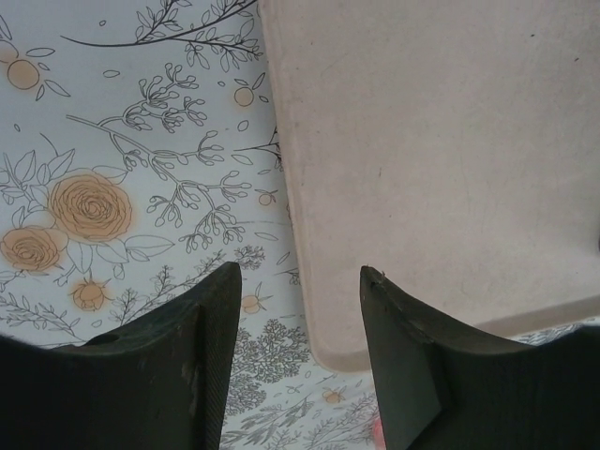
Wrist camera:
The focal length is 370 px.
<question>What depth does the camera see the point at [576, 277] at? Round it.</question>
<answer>approx. 27 cm</answer>
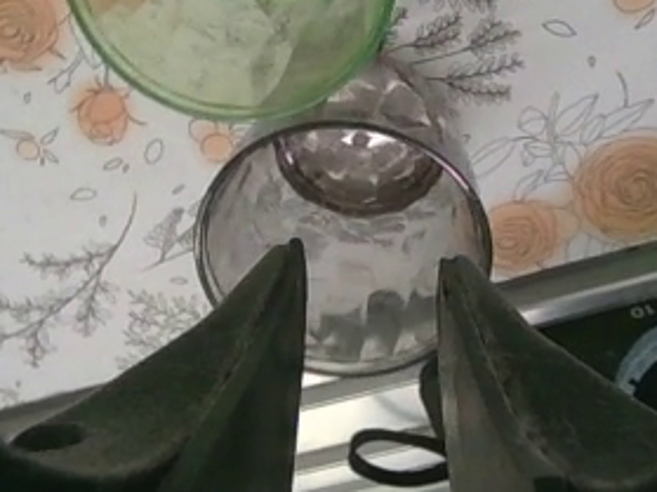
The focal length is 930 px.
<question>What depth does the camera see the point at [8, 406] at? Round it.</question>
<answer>approx. 37 cm</answer>
